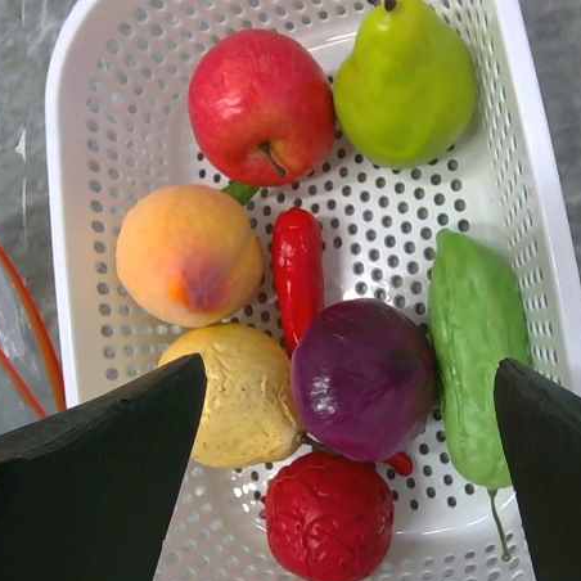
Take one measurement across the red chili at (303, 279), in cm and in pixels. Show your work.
Actual size ≈ 2.7 cm
Edge pixels: (274, 280), (322, 279)
Apparent size = √((322 - 274)² + (280 - 279)²) = 48 px
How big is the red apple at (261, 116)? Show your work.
Actual size ≈ 7.7 cm
Edge pixels: (261, 30), (261, 185)
Apparent size = 185 - 30 = 155 px
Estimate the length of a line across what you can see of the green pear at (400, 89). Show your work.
Actual size ≈ 7.0 cm
Edge pixels: (350, 141), (456, 32)
Apparent size = √((456 - 350)² + (141 - 32)²) = 152 px
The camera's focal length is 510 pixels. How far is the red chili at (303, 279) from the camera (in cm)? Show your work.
Depth = focal length × actual size / apparent size = 510 × 2.7 / 48 = 28.7 cm
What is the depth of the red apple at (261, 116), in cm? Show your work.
Depth = focal length × actual size / apparent size = 510 × 7.7 / 155 = 25.3 cm
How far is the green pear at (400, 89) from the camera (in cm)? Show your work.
Depth = focal length × actual size / apparent size = 510 × 7.0 / 152 = 23.5 cm
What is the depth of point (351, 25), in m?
0.302
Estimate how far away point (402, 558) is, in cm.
27.2
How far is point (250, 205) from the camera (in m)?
0.324
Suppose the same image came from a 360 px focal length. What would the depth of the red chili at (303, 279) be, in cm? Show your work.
Depth = focal length × actual size / apparent size = 360 × 2.7 / 48 = 20.3 cm
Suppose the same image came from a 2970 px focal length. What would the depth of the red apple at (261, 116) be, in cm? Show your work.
Depth = focal length × actual size / apparent size = 2970 × 7.7 / 155 = 147.5 cm
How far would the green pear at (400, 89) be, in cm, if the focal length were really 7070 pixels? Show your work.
Depth = focal length × actual size / apparent size = 7070 × 7.0 / 152 = 325.6 cm
